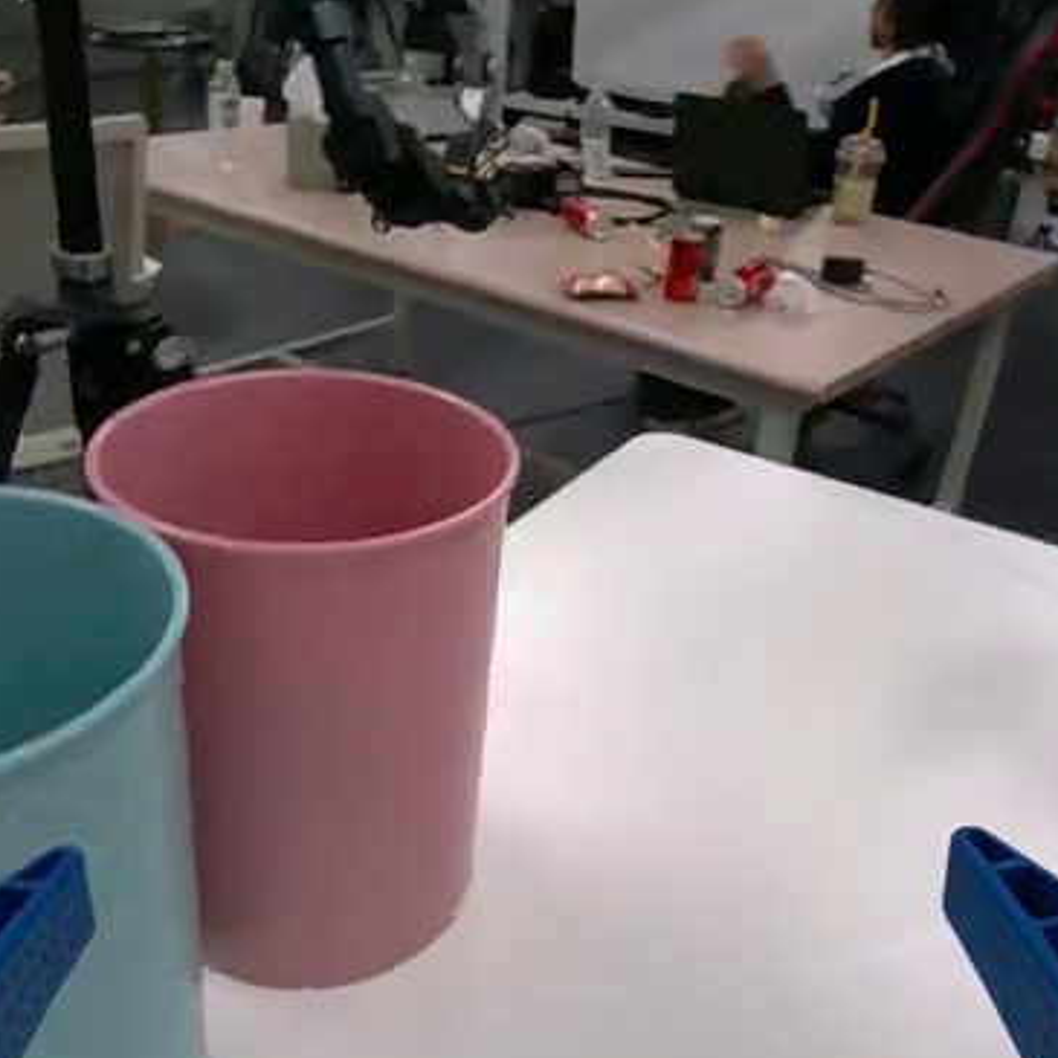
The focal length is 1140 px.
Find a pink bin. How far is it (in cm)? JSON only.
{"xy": [343, 575], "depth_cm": 38.3}
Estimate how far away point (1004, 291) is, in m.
1.941
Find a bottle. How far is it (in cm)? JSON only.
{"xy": [227, 102], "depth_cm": 244.0}
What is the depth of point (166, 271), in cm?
423.0
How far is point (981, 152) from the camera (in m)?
2.576
